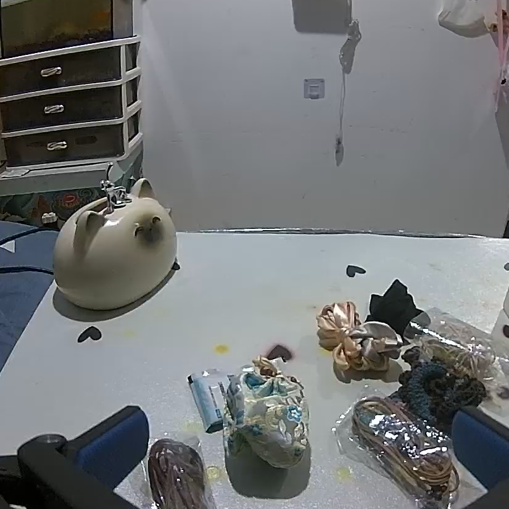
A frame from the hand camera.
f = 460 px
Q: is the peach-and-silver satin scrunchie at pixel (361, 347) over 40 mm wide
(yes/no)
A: Yes.
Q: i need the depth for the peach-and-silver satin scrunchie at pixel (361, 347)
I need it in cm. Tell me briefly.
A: The range from the camera to the peach-and-silver satin scrunchie at pixel (361, 347) is 46.9 cm.
